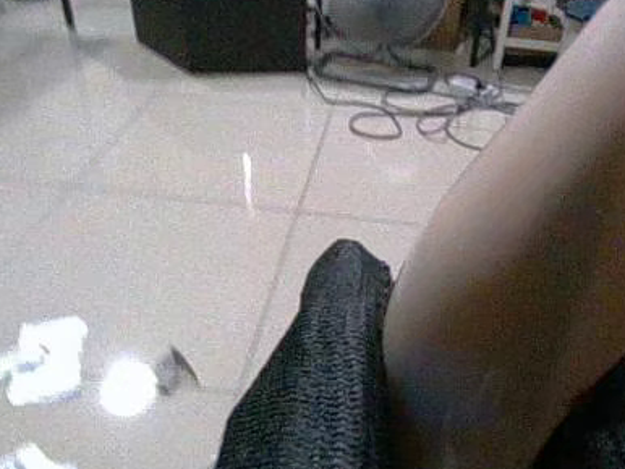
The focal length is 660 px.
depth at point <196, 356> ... 109.6 centimeters
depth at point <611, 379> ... 6.1 centimeters
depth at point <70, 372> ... 106.6 centimeters
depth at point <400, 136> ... 172.1 centimeters
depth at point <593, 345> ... 5.9 centimeters
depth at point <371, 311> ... 7.8 centimeters
